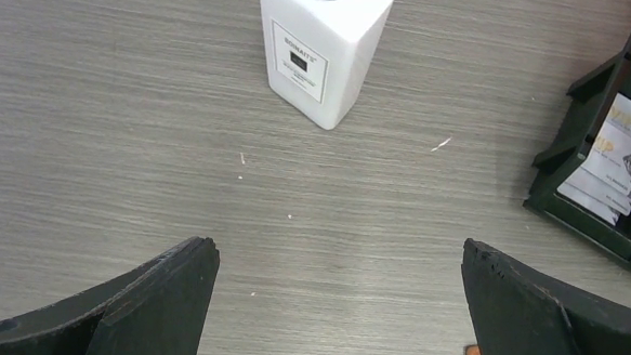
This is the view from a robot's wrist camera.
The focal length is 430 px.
Someone meant to say 'the left one' of the white bottle located at 326,5 and the thin whitish credit card located at 617,159, as the camera sees them, but said 'the right one' by mistake. Which did they intend, the thin whitish credit card located at 617,159 or the white bottle located at 326,5? Answer: the white bottle
Is it wrong to say the thin whitish credit card located at 617,159 isn't to the left of the white bottle located at 326,5? Answer: no
If the image is revealed gradually from the bottom up, which of the thin whitish credit card located at 617,159 or the white bottle located at 326,5 appears first? Answer: the thin whitish credit card
Discarding the one that sits lower in the picture, which of the thin whitish credit card located at 617,159 or the white bottle located at 326,5 is kept? Answer: the white bottle
